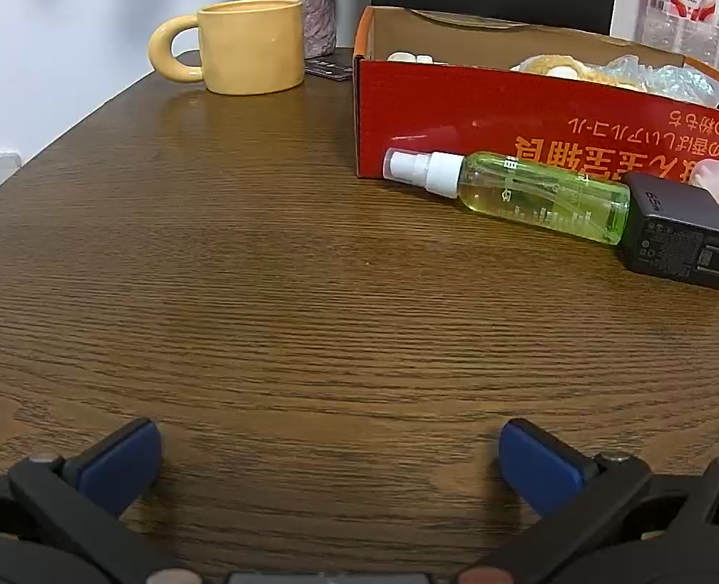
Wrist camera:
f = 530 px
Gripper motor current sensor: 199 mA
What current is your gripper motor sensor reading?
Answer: My gripper motor current sensor reads 199 mA.
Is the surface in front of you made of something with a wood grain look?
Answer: Yes, the surface has a brown wood grain look.
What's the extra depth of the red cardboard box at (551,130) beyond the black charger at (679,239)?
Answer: Approx. 4.9 cm
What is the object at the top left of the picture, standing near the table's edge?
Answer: A yellow mug.
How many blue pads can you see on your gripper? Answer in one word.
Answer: Two
